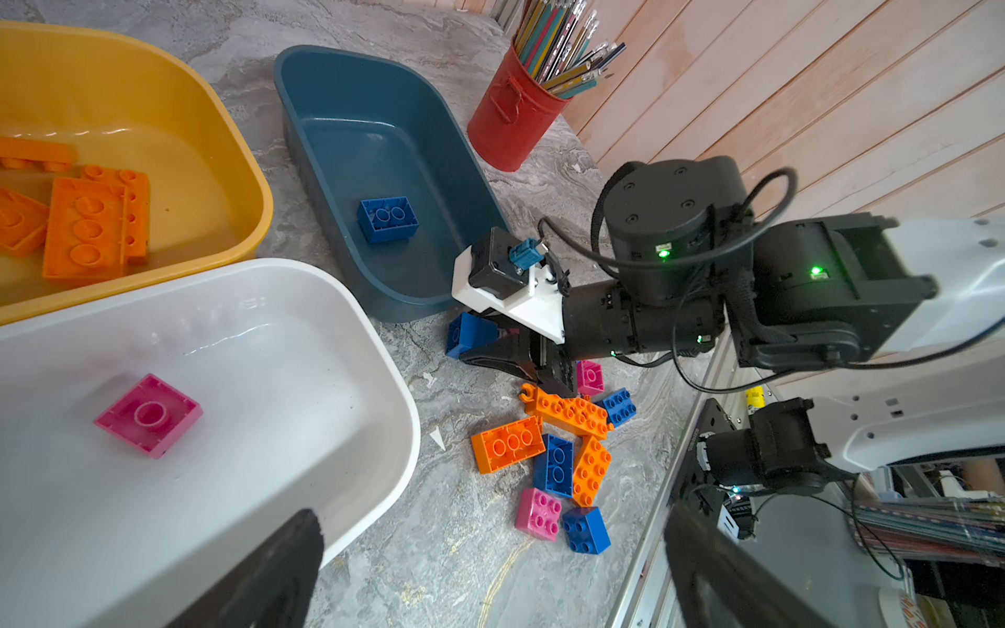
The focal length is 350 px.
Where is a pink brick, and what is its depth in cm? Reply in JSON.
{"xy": [539, 513], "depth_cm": 30.8}
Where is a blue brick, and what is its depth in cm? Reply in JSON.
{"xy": [553, 463], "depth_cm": 33.8}
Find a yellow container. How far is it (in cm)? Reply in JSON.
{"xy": [99, 92], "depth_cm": 23.5}
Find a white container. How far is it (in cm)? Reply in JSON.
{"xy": [123, 530], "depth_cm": 19.1}
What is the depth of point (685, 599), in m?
0.084
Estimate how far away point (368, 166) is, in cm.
36.5
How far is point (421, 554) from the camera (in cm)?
26.4
